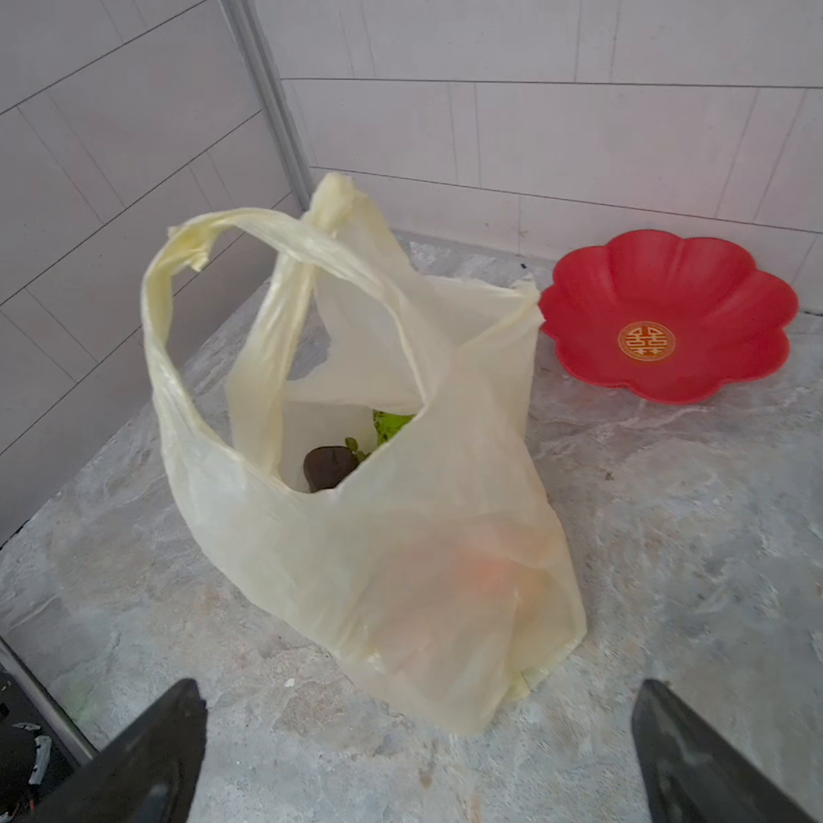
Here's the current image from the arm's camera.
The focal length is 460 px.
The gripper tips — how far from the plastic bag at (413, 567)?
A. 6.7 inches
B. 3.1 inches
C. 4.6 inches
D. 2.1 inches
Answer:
A. 6.7 inches
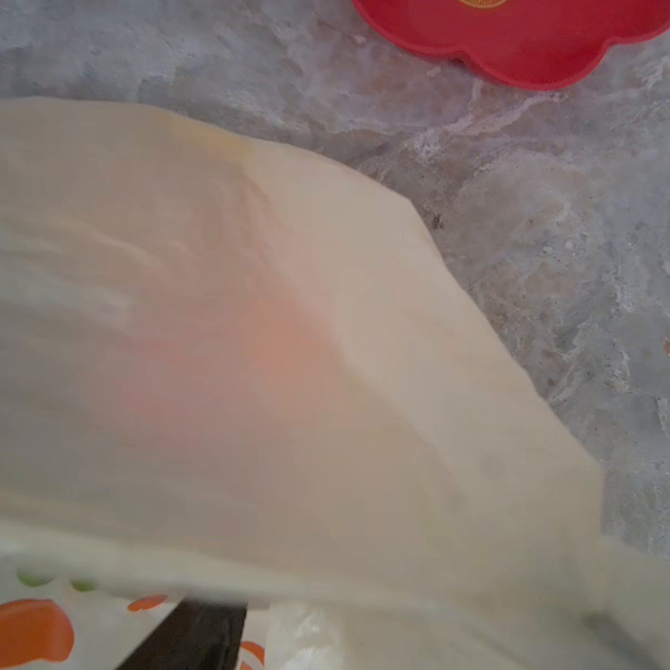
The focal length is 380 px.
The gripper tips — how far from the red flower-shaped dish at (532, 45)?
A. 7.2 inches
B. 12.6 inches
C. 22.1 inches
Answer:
B. 12.6 inches
